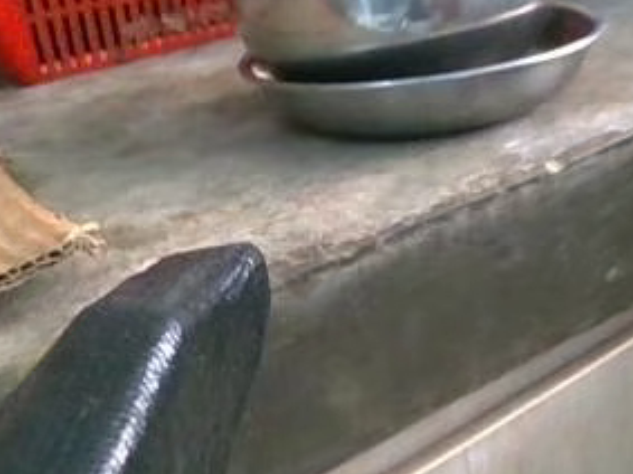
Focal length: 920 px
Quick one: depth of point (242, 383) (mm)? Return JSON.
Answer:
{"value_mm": 99}
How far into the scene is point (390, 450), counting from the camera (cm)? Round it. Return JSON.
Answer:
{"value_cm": 32}
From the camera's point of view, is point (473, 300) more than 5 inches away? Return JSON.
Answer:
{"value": true}
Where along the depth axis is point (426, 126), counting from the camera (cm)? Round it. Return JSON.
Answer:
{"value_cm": 35}
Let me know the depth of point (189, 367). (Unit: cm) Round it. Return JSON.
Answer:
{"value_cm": 8}
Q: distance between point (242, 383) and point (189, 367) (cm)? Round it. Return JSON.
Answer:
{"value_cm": 2}
